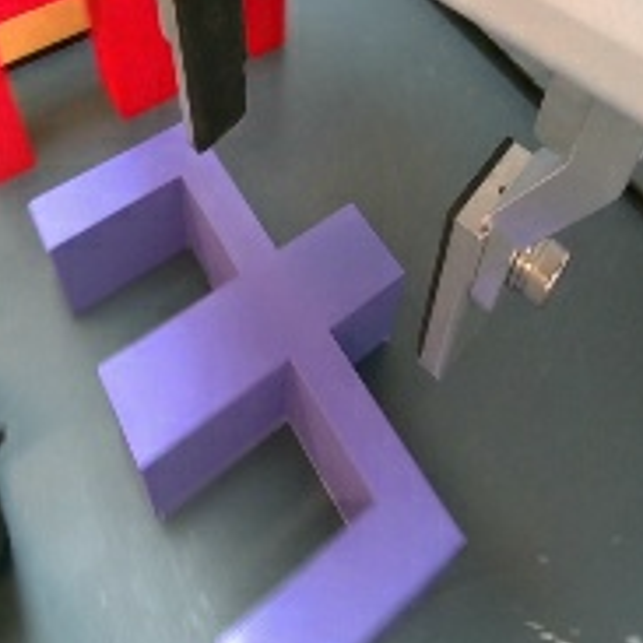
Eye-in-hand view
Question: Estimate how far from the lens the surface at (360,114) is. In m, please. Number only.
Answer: 0.273

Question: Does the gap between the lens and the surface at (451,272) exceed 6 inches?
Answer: no

